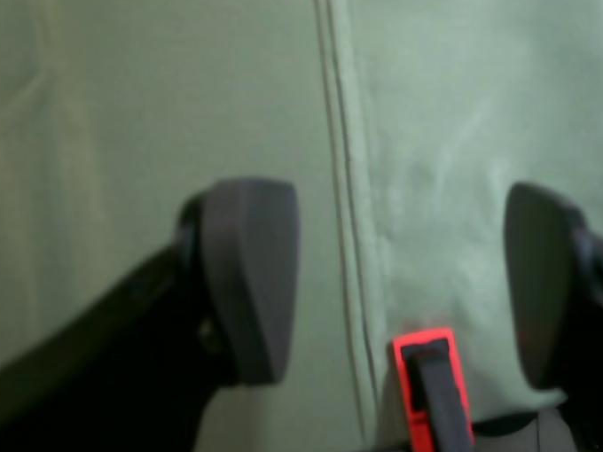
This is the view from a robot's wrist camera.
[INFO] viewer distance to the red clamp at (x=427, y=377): 19 cm
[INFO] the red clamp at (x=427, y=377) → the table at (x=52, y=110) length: 22 cm
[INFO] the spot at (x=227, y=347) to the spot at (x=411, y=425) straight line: 15 cm
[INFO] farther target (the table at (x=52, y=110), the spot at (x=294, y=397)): The table at (x=52, y=110)
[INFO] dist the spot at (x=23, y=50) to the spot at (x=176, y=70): 8 cm
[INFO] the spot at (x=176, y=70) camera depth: 26 cm
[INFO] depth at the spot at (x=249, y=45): 26 cm
